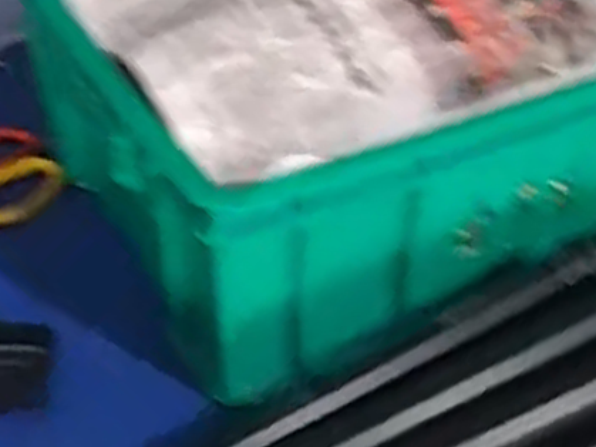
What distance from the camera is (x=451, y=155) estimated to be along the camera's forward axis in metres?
0.525

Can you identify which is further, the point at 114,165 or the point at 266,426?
the point at 114,165

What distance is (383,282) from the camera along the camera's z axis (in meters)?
0.577

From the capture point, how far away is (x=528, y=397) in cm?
48.9

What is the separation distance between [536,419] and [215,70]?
0.237m

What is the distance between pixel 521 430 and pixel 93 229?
1.100 feet

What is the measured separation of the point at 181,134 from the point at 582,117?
21.1 centimetres

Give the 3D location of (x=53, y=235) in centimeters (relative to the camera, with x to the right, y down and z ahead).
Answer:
(-15.7, 0.8, 69.7)

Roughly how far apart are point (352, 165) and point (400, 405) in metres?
0.116

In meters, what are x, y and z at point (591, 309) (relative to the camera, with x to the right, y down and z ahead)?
(0.147, 0.043, 0.528)

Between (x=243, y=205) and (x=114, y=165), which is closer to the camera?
(x=243, y=205)

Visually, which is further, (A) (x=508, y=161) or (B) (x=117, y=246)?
(B) (x=117, y=246)

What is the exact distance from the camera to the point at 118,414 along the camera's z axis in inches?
22.54

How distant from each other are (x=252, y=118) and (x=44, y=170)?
0.763 ft

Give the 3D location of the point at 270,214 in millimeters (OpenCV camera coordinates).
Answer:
(-13, -4, 509)

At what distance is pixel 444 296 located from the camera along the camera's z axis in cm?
61.1

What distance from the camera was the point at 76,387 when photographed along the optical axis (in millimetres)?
582

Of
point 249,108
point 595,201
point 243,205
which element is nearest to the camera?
point 243,205

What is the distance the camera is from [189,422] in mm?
571

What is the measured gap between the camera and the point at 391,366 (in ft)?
1.767

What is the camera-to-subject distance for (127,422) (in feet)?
1.868

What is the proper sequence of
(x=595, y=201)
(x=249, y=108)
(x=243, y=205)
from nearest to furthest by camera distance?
(x=243, y=205) < (x=249, y=108) < (x=595, y=201)

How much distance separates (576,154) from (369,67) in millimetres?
127
